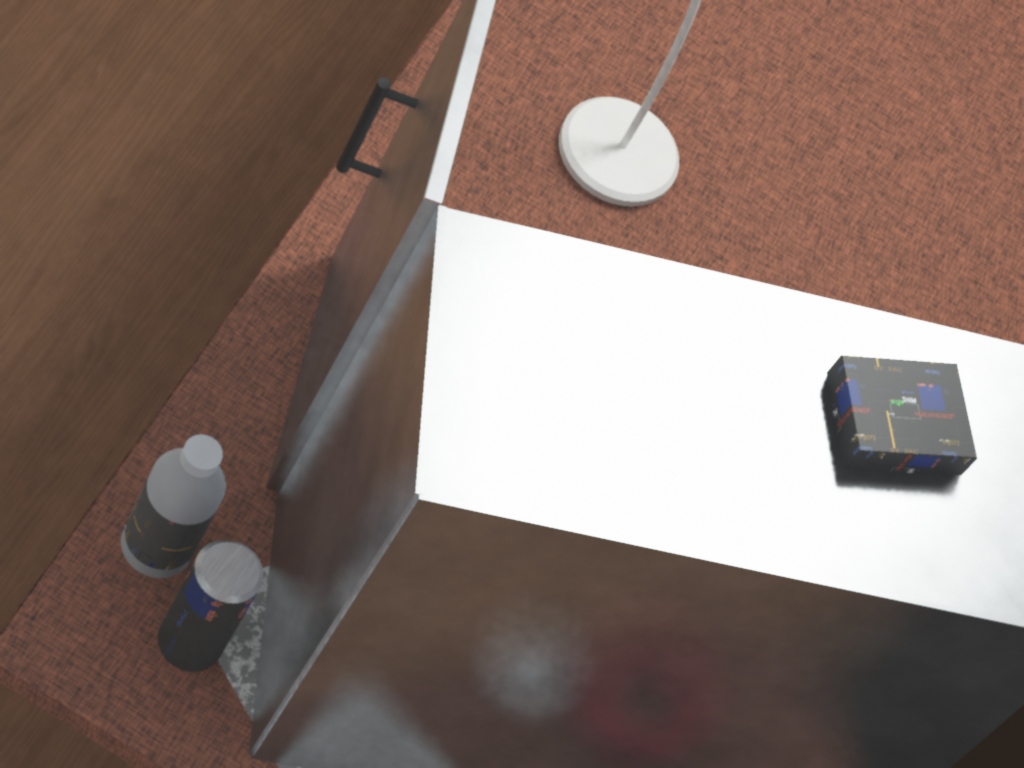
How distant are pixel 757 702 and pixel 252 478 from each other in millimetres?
494

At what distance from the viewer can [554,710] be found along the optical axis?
7.100 feet

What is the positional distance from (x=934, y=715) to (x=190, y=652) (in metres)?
0.571

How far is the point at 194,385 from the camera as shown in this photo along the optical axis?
241.6cm

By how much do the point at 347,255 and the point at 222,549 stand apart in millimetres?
319

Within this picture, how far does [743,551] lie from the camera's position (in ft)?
6.457

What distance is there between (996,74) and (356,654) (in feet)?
3.645

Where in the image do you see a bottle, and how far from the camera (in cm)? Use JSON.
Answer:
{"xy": [175, 508], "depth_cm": 222.3}

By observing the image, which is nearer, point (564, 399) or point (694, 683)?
point (564, 399)

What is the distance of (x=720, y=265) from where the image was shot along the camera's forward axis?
266.0 cm

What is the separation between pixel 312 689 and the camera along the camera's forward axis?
2.155 m

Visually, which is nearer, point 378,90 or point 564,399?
point 564,399

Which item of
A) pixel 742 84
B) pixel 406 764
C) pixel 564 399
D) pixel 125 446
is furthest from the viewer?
pixel 125 446

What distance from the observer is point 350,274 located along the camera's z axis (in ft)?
7.624

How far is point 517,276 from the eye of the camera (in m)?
2.021

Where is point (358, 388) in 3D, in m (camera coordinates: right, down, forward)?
(-0.114, 0.003, 2.161)

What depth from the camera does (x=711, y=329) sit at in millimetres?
2053

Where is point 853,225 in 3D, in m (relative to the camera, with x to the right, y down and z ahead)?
(0.321, -0.149, 2.736)
